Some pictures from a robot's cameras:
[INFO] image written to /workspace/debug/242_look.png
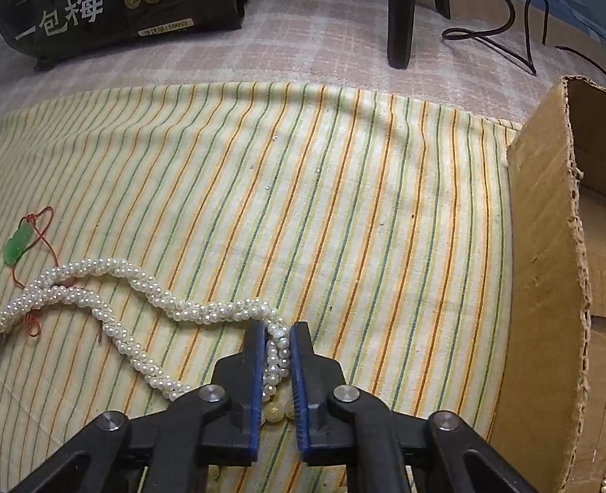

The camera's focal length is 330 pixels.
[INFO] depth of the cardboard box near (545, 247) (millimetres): 92
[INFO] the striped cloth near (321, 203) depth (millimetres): 143
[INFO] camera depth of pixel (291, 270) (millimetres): 132
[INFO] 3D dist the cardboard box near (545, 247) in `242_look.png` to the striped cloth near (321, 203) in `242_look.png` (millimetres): 94
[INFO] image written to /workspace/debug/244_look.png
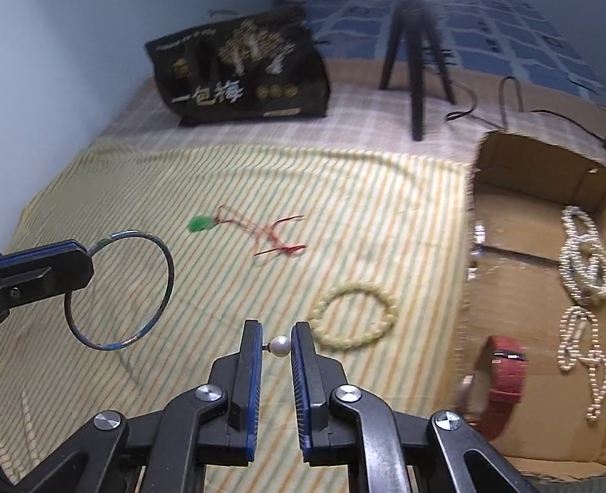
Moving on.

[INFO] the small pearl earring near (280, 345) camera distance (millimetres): 121
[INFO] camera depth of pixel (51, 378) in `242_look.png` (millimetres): 114
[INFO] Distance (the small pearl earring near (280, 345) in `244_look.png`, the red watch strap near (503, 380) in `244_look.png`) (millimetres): 119
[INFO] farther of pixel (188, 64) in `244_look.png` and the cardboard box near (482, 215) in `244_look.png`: pixel (188, 64) in `244_look.png`
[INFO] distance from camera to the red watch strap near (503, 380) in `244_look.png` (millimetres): 137
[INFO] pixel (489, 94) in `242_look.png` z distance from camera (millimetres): 175
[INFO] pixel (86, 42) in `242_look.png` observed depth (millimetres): 194
